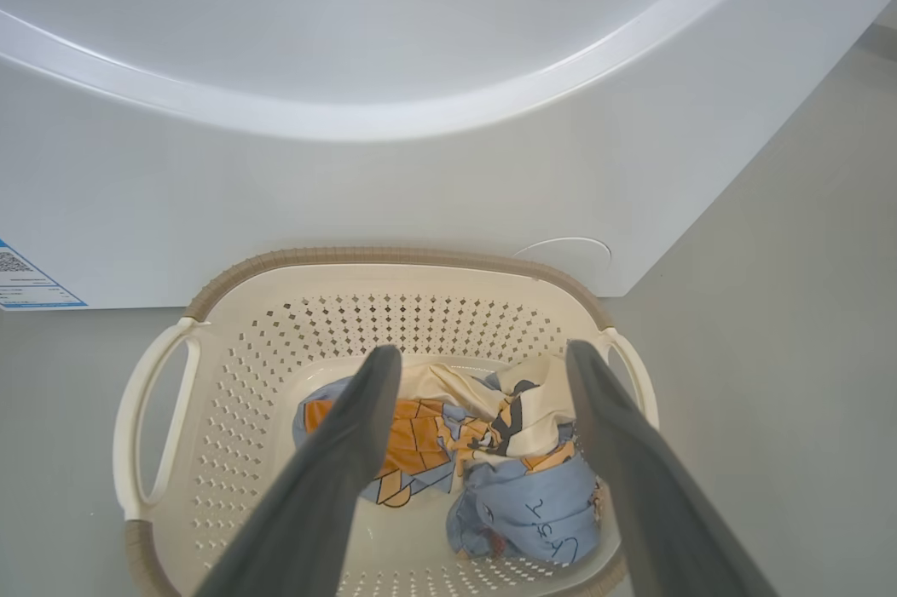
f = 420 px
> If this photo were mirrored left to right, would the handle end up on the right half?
Yes.
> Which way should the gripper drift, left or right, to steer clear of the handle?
Right.
